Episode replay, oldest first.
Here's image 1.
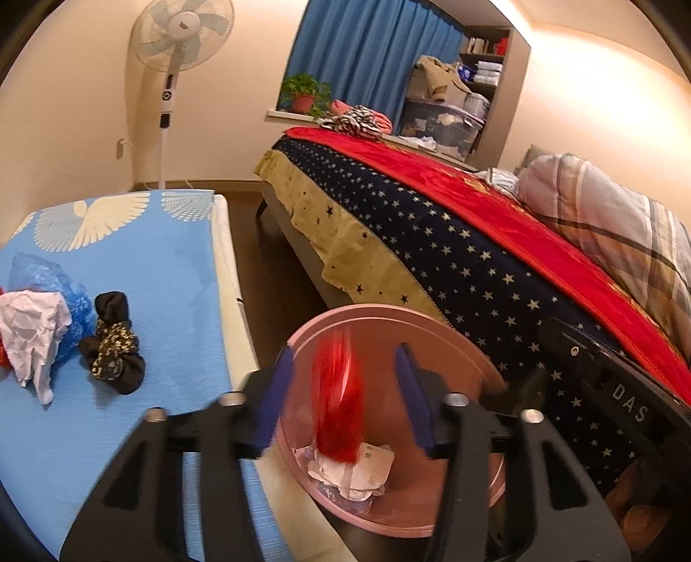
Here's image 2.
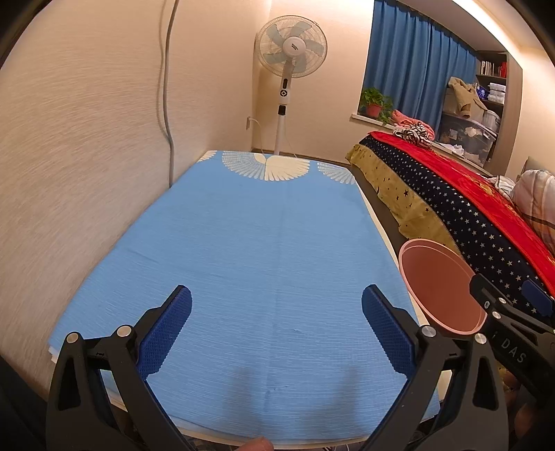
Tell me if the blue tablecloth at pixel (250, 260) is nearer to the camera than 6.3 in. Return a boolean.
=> false
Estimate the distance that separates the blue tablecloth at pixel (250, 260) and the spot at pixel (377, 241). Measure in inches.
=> About 9.1 in.
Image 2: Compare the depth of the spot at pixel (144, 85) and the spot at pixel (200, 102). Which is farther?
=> That's the spot at pixel (200, 102).
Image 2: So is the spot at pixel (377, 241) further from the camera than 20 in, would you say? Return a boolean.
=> false
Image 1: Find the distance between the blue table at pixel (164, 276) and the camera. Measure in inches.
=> Maybe 9.6 in.
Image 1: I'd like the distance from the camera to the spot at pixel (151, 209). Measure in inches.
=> Approximately 13.5 in.
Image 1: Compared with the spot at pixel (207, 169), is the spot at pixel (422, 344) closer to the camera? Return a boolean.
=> true
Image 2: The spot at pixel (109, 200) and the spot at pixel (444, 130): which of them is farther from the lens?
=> The spot at pixel (444, 130), it's more distant.
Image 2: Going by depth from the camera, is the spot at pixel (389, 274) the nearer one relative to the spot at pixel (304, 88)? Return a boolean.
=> true
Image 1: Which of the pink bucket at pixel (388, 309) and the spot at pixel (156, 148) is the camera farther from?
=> Looks like the spot at pixel (156, 148).
